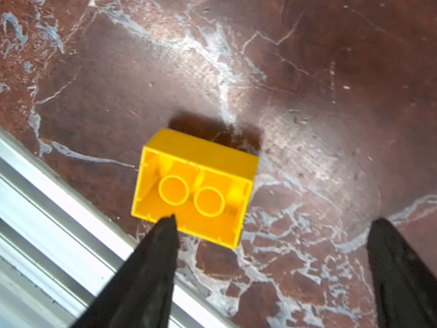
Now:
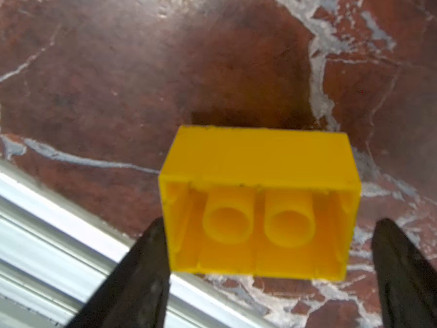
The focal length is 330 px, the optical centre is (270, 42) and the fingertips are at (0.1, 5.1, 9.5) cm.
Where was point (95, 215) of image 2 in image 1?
[89, 201]
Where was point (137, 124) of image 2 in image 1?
[119, 131]
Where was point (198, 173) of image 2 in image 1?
[163, 150]
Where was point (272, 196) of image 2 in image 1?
[201, 176]
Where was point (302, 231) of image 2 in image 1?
[216, 206]
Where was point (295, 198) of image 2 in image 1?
[214, 181]
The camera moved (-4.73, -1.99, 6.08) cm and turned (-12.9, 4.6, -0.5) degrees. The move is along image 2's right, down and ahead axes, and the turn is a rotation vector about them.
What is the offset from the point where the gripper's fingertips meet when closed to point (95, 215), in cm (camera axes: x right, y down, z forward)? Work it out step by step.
Same point in image 1: (89, 201)
Lens distortion: small
Without the rotation = (89, 201) rotated by (12.9, -4.6, 0.5) degrees = (68, 121)
Disparity in y = 121 - 215 = -94 px
Pixels from centre = 121 - 42 = 79 px
Depth = (focal length · move down - pixels from centre · move ahead) / disparity = (330 · (-1.99) - 79 · 6.08) / (-94) = (-656.7 - 480.32) / (-94) = -1137.02 / (-94) = 12.1 cm
Right of the camera ≈ -6.4 cm
Down from the camera ≈ 5.9 cm
Offset = (right, down, depth) - fingertips = (-6.4, 5.9, 12.1) - (0.1, 5.1, 9.5) = (-6.5, 0.8, 2.6) cm
Would closing now pinch that exact spot? no
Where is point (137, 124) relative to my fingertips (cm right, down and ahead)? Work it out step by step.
Same point in image 1: (119, 131)
Lens distortion: small
Without the rotation = (119, 131) rotated by (12.9, -4.6, 0.5) degrees = (91, 55)
Disparity in y = 55 - 124 = -69 px
Pixels from centre = 55 - 42 = 13 px
Depth = (focal length · move down - pixels from centre · move ahead) / disparity = (330 · (-1.99) - 13 · 6.08) / (-69) = (-656.7 - 79.04) / (-69) = -735.74 / (-69) = 10.7 cm
Right of the camera ≈ -4.3 cm
Down from the camera ≈ 2.5 cm
Offset = (right, down, depth) - fingertips = (-4.3, 2.5, 10.7) - (0.1, 5.1, 9.5) = (-4.4, -2.6, 1.2) cm
Would closing now pinch that exact spot? no
